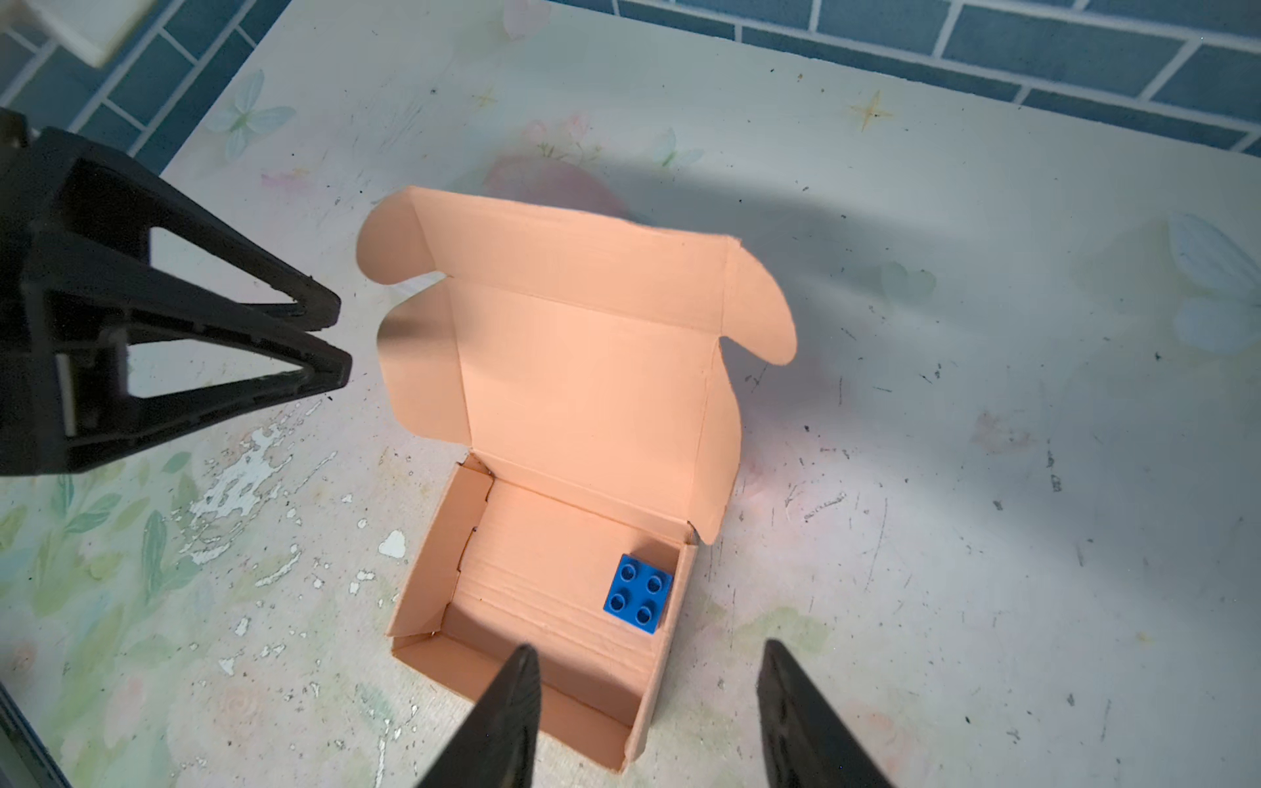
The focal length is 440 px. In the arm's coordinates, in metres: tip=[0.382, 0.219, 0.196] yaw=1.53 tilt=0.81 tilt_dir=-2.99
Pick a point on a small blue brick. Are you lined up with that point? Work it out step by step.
Small blue brick: at (641, 584)
Where the gripper would land if lowered straight down: (697, 604)
Gap right in the image ≈ -0.030 m
Gap up in the image ≈ 0.012 m
Image right, in the arm's axes = (cos(yaw), sin(yaw)) = (cos(1.53), sin(1.53)) = (0.041, 0.999)
Image up, in the arm's axes = (-sin(yaw), cos(yaw)) = (-0.999, 0.041)
Move = gap right × image right + gap up × image up = -0.030 × (0.041, 0.999) + 0.012 × (-0.999, 0.041) = (-0.013, -0.029) m
New position = tip + move = (0.382, 0.219) + (-0.013, -0.029) = (0.369, 0.190) m
Distance to move = √((-0.013)² + (-0.029)²) = 0.032 m
Lined up (within 0.02 m)? 0.032 ≥ 0.02, so no
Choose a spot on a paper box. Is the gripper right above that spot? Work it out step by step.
Paper box: at (553, 359)
Where the gripper would land if lowered straight down: (697, 604)
Gap right in the image ≈ -0.060 m
Gap up in the image ≈ 0.112 m
Image right, in the arm's axes = (cos(yaw), sin(yaw)) = (cos(1.53), sin(1.53)) = (0.041, 0.999)
Image up, in the arm's axes = (-sin(yaw), cos(yaw)) = (-0.999, 0.041)
Move = gap right × image right + gap up × image up = -0.060 × (0.041, 0.999) + 0.112 × (-0.999, 0.041) = (-0.114, -0.055) m
New position = tip + move = (0.382, 0.219) + (-0.114, -0.055) = (0.268, 0.164) m
Distance to move = √((-0.114)² + (-0.055)²) = 0.127 m
Lined up (within 0.02 m)? 0.127 ≥ 0.02, so no
